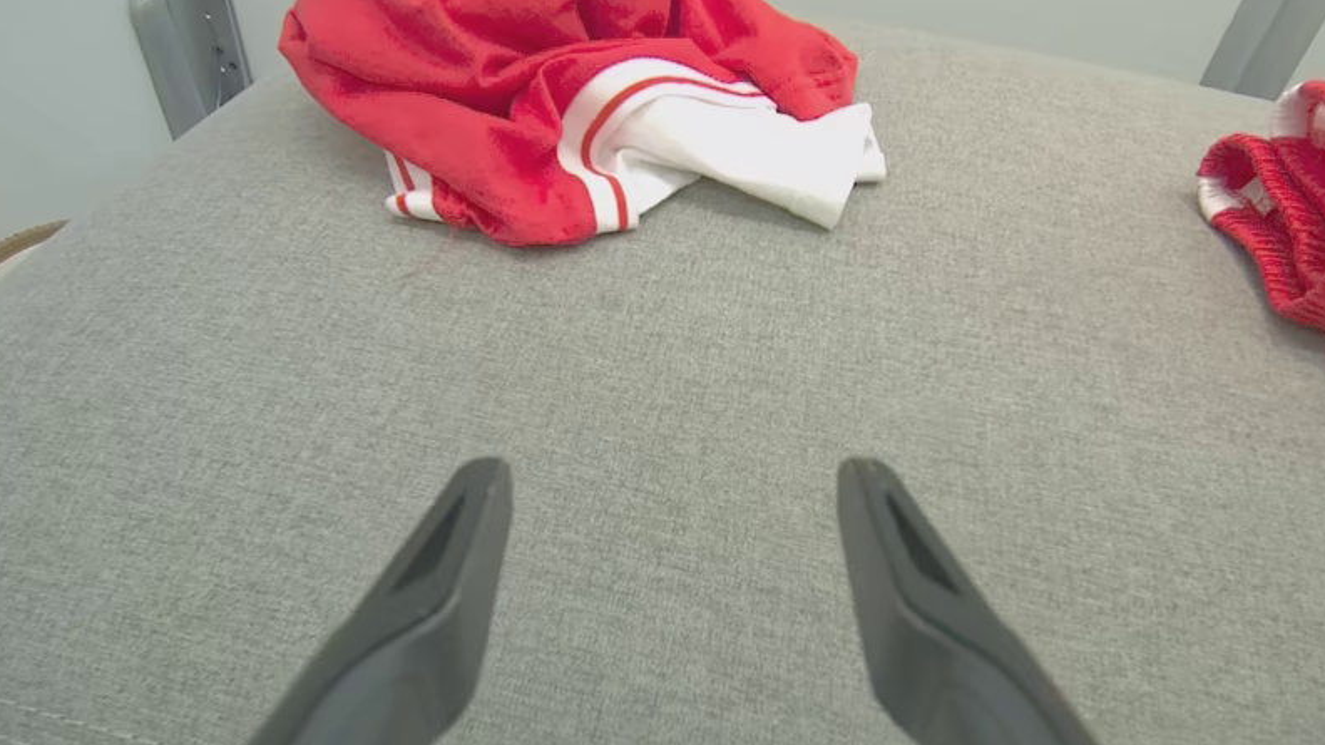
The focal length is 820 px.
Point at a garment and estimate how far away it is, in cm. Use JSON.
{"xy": [562, 69], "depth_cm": 28.1}
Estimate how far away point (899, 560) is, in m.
0.087
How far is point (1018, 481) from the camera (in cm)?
22.1
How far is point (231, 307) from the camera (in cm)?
25.0
